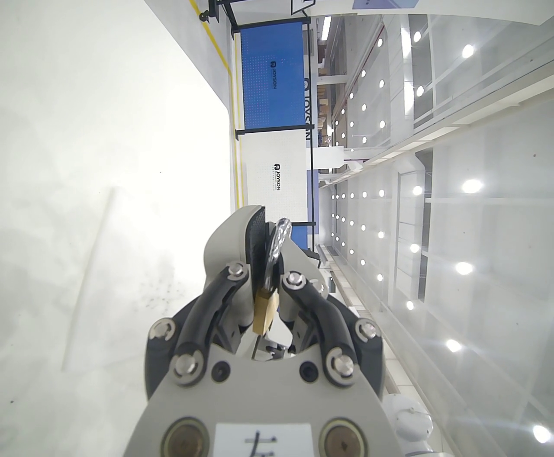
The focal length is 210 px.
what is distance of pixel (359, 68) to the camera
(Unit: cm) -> 580.9 cm.
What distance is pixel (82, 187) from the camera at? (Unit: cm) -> 19.7 cm.
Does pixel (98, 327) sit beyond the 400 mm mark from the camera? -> Nope.
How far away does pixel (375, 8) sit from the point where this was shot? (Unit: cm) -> 235.5 cm.
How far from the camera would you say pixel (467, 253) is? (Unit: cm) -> 330.6 cm.
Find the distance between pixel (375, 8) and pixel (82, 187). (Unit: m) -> 3.802 m.
